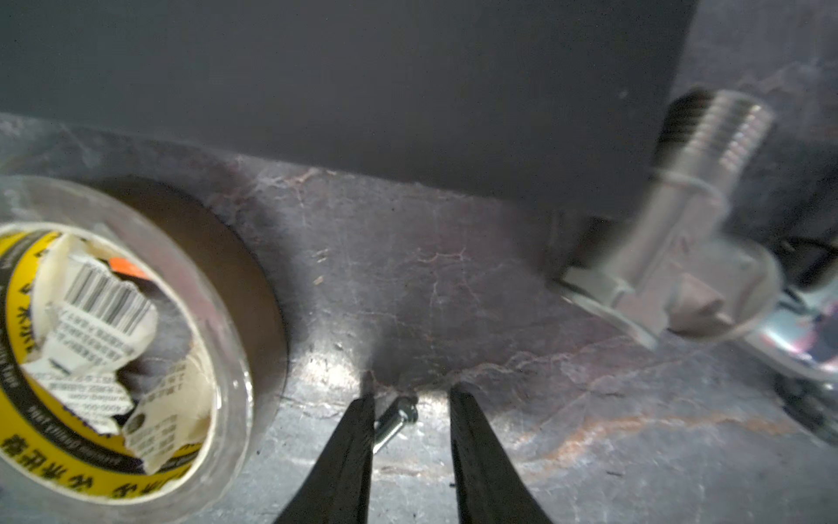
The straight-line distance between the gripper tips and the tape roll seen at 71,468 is 0.11 metres.
